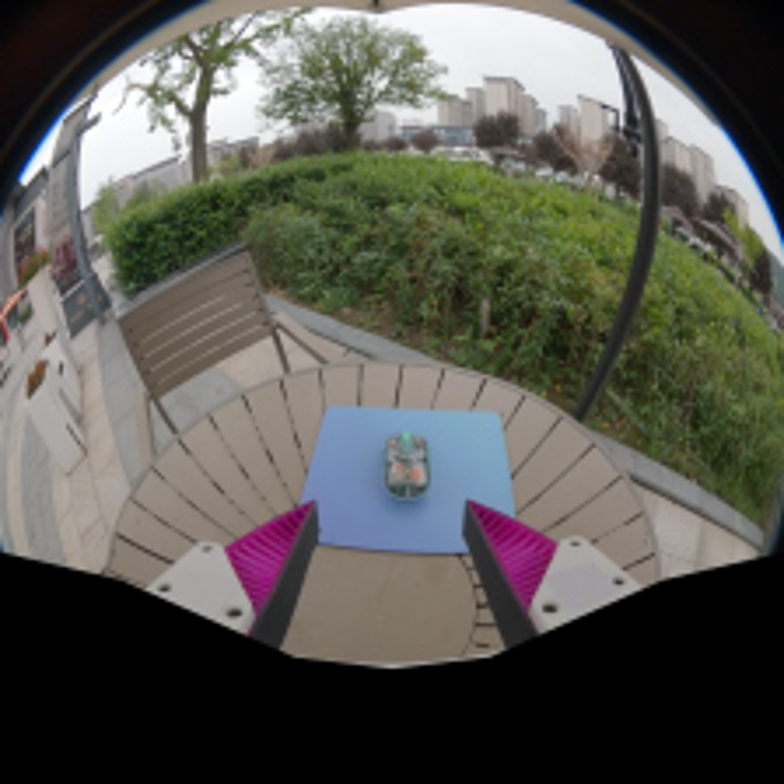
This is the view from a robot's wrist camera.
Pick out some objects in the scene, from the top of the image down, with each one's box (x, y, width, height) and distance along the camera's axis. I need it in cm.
- brown slatted chair: [119, 245, 231, 210], 74.5 cm
- blue mat: [301, 406, 213, 147], 39.9 cm
- clear toy car: [385, 430, 45, 70], 36.4 cm

